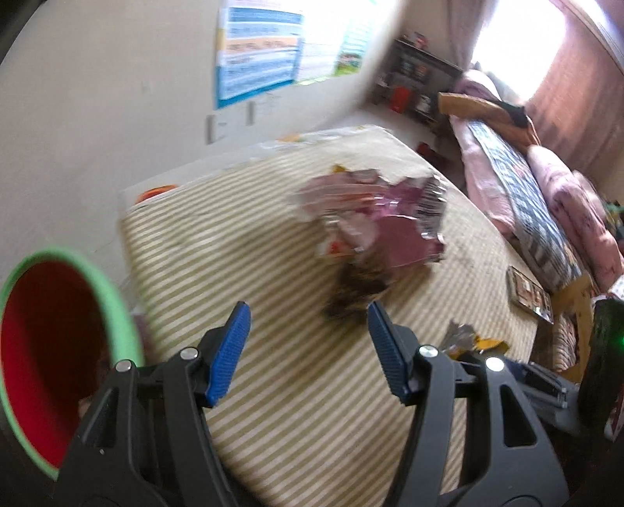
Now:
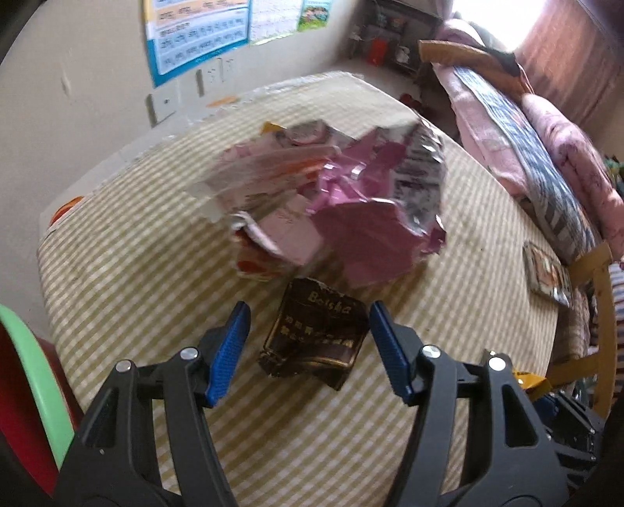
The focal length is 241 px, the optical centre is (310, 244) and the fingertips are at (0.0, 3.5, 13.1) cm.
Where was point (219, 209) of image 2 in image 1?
[307, 214]
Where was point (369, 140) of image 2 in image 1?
[401, 185]
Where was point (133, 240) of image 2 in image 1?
[232, 226]
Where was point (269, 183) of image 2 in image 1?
[339, 204]
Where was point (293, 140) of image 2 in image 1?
[357, 179]
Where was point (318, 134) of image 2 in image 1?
[372, 178]
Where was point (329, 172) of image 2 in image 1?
[378, 201]
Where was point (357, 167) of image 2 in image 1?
[394, 200]
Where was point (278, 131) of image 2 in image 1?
[347, 172]
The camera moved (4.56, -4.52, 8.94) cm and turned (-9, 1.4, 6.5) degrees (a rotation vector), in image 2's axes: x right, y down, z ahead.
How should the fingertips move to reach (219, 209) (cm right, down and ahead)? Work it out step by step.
Match in image 1: (307, 214)
Lens distortion: small
Corrected for the turn = (307, 214) rotated by (9, -1.4, -6.5) degrees = (295, 175)
Parallax in x = 295 − 219 = 76 px
Pixels from centre = 295 − 310 = -15 px
Depth = (focal length × move right − pixels from centre × move ahead) ÷ parallax = (241 × 4.56 − (-15) × 8.94) ÷ 76 = (1098.96 − (-134.1)) ÷ 76 = 1233.06 ÷ 76 = 16.2 cm
Right of the camera ≈ -6.5 cm
Down from the camera ≈ -2.5 cm
From the fingertips = (right, down, depth) − fingertips = (-6.5, -2.5, 16.2) − (0.0, 3.5, 13.1) = (-6.5, -6.0, 3.1) cm
Would the fingertips close on that exact spot? no
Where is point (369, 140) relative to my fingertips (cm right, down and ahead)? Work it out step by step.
Match in image 1: (401, 185)
Lens distortion: too large to triangulate
Depth by eye ≈ 15.1 cm
Right of the camera ≈ 4.1 cm
Down from the camera ≈ -7.2 cm
From the fingertips = (right, down, depth) − fingertips = (4.1, -7.2, 15.1) − (0.0, 3.5, 13.1) = (4.1, -10.7, 2.0) cm
Would the fingertips close on that exact spot? no
